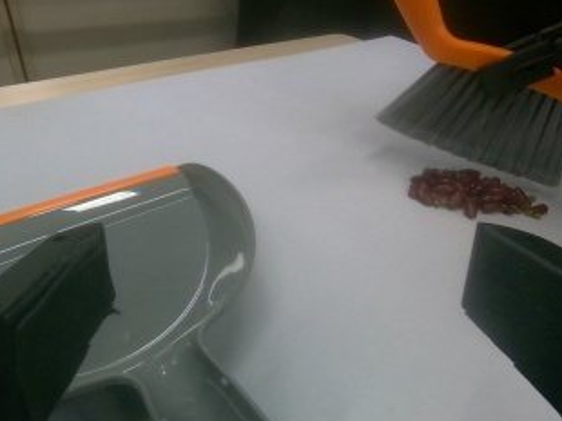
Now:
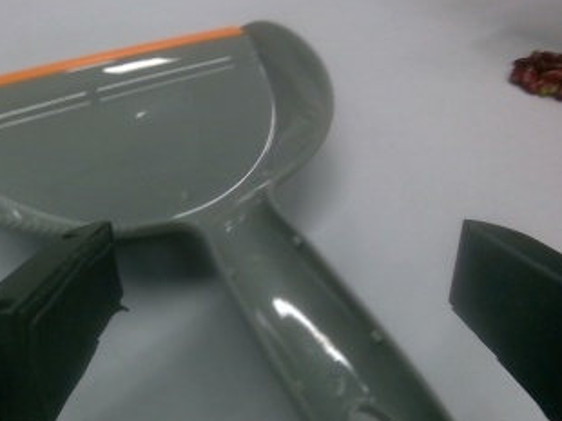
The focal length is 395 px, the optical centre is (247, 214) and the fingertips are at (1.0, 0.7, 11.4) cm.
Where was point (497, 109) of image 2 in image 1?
[402, 222]
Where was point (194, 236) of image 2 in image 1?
[130, 387]
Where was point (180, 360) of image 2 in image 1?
out of view
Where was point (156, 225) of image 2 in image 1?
[93, 383]
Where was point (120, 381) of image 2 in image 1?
out of view
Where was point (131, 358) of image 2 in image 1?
out of view
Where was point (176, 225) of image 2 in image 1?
[112, 380]
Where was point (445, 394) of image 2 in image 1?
out of view
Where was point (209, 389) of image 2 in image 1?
out of view
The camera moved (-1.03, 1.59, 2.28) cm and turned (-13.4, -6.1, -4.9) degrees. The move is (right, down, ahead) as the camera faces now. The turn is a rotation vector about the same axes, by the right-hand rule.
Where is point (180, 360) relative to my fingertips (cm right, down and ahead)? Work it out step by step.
Match in image 1: out of view, so can't triangulate
Depth by eye: about 12.7 cm
Right of the camera = (x - centre x) * depth / focal length = (180 - 247) * 12.7 / 395 = -2.2 cm
Down from the camera = (y - centre y) * depth / focal length = (360 - 214) * 12.7 / 395 = 4.7 cm
From the fingertips = (right, down, depth) - fingertips = (-2.2, 4.7, 12.7) - (1.0, 0.7, 11.4) = (-3.2, 4.0, 1.3) cm
If I closed now, would that point be between the fingertips? no
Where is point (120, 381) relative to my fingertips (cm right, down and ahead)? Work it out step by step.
Match in image 1: out of view, so can't triangulate
Depth by eye: about 12.2 cm
Right of the camera = (x - centre x) * depth / focal length = (120 - 247) * 12.2 / 395 = -3.9 cm
Down from the camera = (y - centre y) * depth / focal length = (381 - 214) * 12.2 / 395 = 5.2 cm
From the fingertips = (right, down, depth) - fingertips = (-3.9, 5.2, 12.2) - (1.0, 0.7, 11.4) = (-4.9, 4.5, 0.8) cm
If I closed now, would that point be between the fingertips? no
